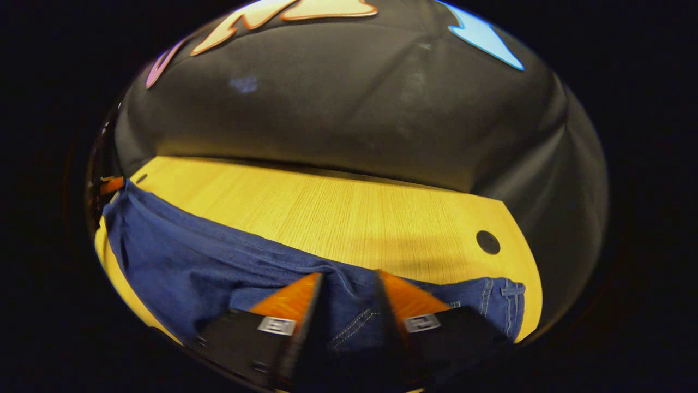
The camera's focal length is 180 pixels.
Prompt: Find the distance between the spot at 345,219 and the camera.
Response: about 0.244 m

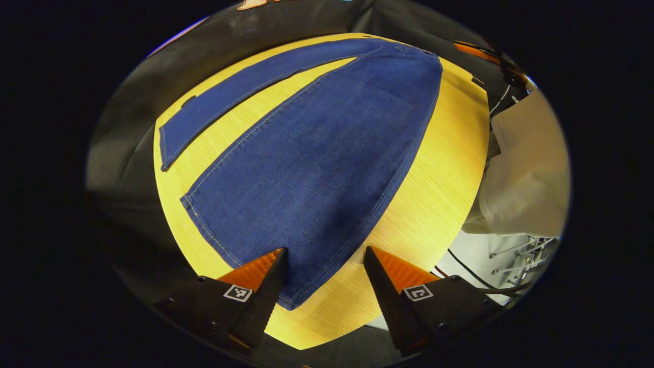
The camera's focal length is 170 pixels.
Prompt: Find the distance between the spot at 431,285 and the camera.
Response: about 0.061 m

